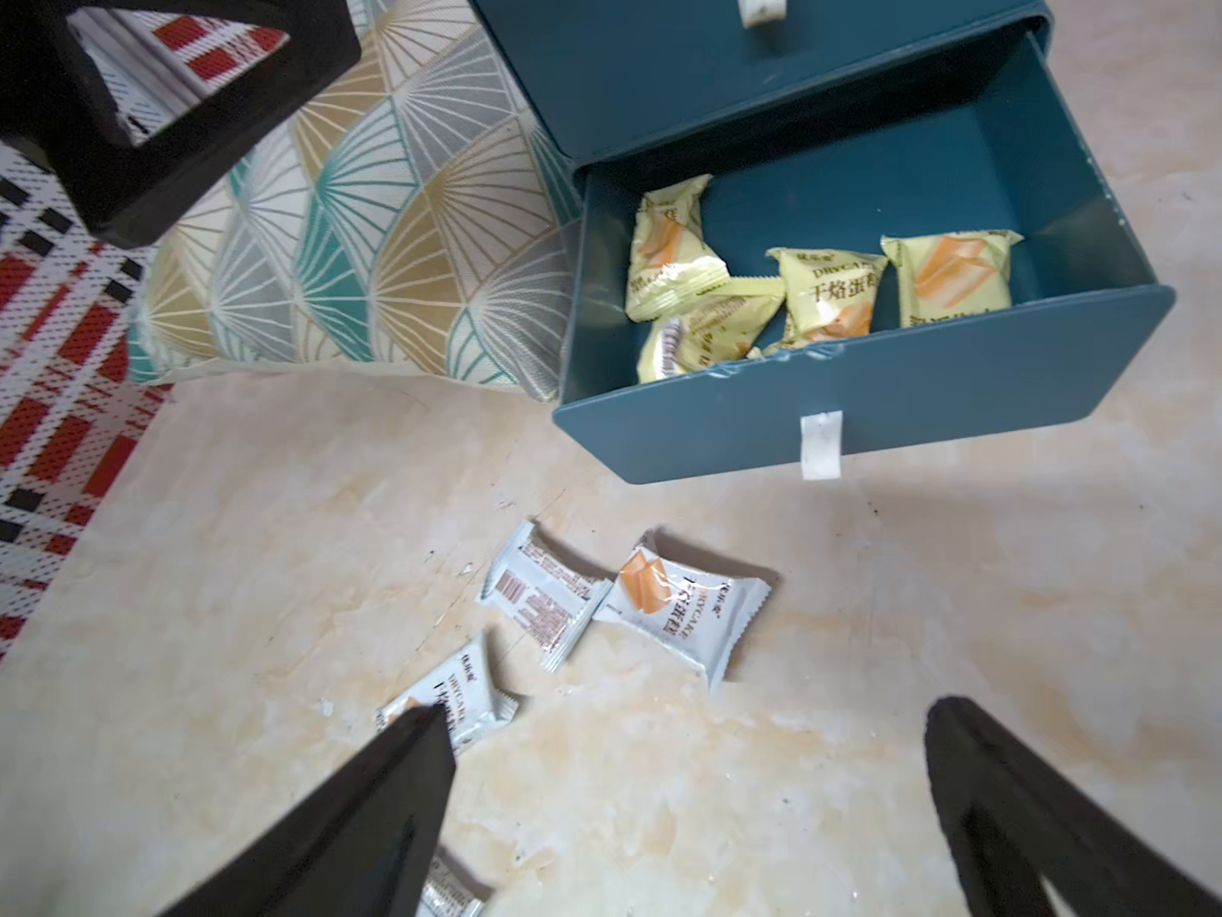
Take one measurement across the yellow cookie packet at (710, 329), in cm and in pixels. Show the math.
Real size ≈ 7.1 cm
Edge pixels: (638, 364), (784, 295)
Apparent size = sqrt((784 - 638)^2 + (364 - 295)^2) = 161 px
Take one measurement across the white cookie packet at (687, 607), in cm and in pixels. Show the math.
Real size ≈ 7.2 cm
Edge pixels: (622, 570), (739, 637)
Apparent size = sqrt((739 - 622)^2 + (637 - 570)^2) = 135 px
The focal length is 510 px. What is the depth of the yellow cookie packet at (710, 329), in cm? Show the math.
Distance = focal length * real size / apparent size = 510 * 7.1 / 161 = 22.5 cm
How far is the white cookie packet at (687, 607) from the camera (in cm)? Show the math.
Distance = focal length * real size / apparent size = 510 * 7.2 / 135 = 27.2 cm
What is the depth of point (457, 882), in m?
0.256
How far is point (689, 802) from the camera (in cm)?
24.3
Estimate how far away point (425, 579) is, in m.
0.352
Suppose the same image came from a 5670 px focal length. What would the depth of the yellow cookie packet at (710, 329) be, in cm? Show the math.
Distance = focal length * real size / apparent size = 5670 * 7.1 / 161 = 250.0 cm
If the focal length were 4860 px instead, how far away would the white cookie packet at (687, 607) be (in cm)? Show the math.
Distance = focal length * real size / apparent size = 4860 * 7.2 / 135 = 259.2 cm
